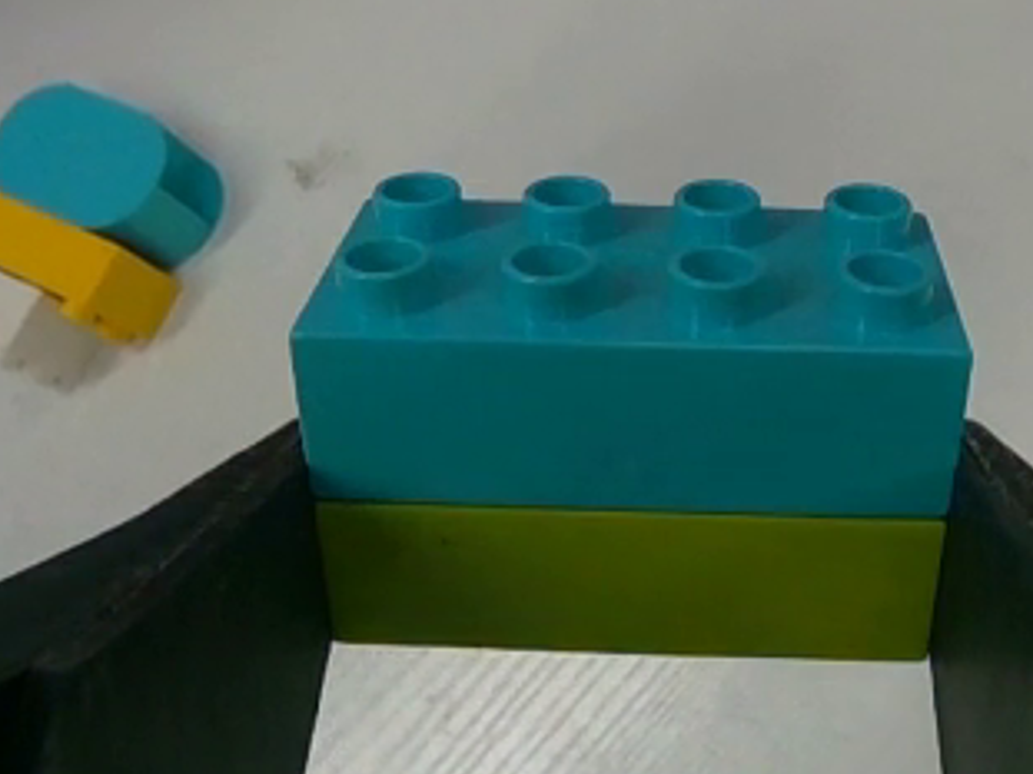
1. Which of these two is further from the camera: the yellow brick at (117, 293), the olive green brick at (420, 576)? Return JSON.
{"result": "yellow brick"}
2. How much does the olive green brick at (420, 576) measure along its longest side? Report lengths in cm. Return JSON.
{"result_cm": 6.0}
